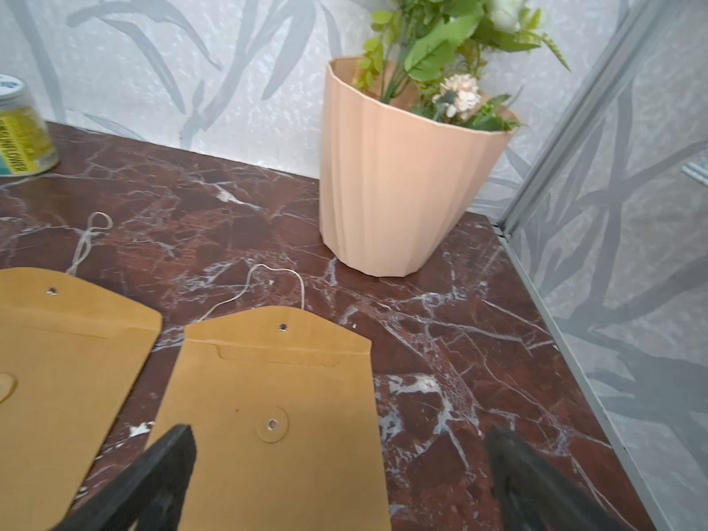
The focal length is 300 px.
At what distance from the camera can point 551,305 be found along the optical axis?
1.600 ft

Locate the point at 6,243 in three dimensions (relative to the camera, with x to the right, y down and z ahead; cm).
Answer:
(-35.0, -2.1, 28.0)

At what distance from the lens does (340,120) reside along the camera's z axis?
271 millimetres

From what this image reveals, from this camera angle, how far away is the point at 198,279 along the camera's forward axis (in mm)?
308

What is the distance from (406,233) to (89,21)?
1.740ft

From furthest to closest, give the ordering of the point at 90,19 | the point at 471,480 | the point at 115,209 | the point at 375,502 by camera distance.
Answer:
the point at 90,19, the point at 115,209, the point at 471,480, the point at 375,502

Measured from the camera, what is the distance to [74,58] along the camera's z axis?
1.411 ft

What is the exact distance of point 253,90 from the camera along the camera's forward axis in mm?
465

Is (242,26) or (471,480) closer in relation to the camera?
(471,480)

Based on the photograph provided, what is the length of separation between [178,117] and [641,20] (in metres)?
0.659

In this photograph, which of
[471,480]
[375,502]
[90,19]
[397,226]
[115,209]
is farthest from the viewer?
[90,19]

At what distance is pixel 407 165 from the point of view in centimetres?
26.1

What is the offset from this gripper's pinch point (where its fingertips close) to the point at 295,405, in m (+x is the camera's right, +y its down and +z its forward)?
(-0.044, 0.057, 0.149)

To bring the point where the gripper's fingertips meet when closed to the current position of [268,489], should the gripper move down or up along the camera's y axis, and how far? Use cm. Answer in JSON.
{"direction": "down", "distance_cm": 9.2}

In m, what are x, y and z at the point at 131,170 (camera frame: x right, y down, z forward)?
(-0.316, -0.126, 0.406)

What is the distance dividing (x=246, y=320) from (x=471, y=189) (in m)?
0.240

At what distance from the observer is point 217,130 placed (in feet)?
1.633

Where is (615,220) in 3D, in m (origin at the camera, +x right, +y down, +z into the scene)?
(0.343, -0.056, 0.413)

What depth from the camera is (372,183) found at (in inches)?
11.13

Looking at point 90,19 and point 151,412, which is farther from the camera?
point 90,19

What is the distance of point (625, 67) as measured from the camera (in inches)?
16.84

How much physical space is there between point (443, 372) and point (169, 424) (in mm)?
243

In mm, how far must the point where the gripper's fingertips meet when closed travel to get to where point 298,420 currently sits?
161

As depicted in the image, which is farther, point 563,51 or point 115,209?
point 563,51

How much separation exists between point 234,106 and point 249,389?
16.76 inches

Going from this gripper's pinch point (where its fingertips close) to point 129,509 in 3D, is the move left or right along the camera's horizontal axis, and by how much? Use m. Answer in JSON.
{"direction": "left", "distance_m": 0.046}

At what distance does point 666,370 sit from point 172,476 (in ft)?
1.486
